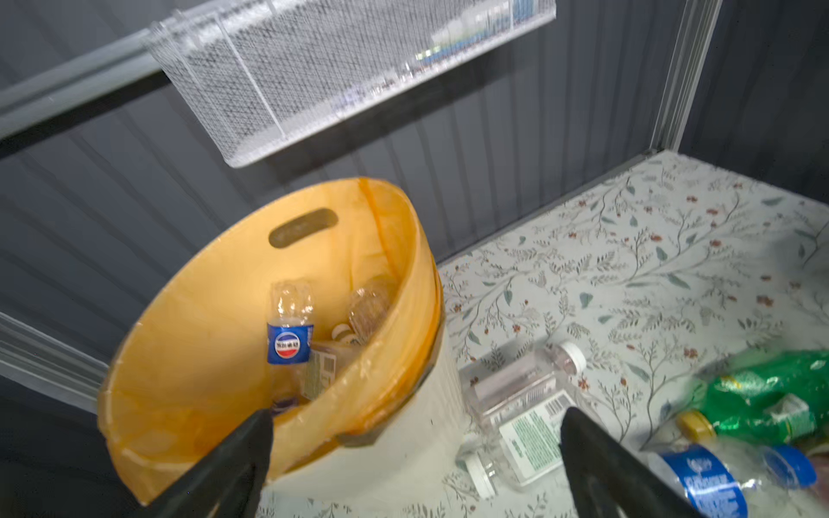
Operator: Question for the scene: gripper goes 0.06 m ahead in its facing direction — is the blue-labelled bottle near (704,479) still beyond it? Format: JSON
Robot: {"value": true}
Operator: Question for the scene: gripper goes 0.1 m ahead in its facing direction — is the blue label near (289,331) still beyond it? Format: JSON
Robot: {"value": true}
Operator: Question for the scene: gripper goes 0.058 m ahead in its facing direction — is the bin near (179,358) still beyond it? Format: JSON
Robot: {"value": true}
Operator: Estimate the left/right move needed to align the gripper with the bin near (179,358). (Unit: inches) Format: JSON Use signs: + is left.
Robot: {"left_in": 8.7}
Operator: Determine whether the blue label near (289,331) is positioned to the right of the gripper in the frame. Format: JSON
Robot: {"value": false}
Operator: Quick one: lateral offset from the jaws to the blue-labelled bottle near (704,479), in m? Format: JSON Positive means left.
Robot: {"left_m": -0.255}
